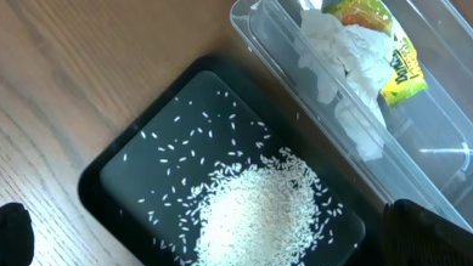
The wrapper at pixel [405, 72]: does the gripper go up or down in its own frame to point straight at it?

down

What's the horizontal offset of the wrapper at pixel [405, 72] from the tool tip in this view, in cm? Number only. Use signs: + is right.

+20.8

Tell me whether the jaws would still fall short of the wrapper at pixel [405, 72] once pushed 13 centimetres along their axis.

yes

